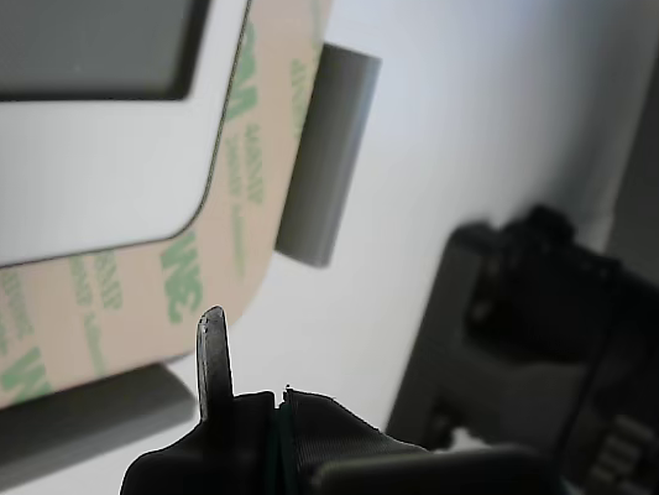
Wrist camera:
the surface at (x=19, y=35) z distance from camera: 5.4 inches
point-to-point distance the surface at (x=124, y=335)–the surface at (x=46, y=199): 1.7 inches
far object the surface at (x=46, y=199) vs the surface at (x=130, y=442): the surface at (x=130, y=442)
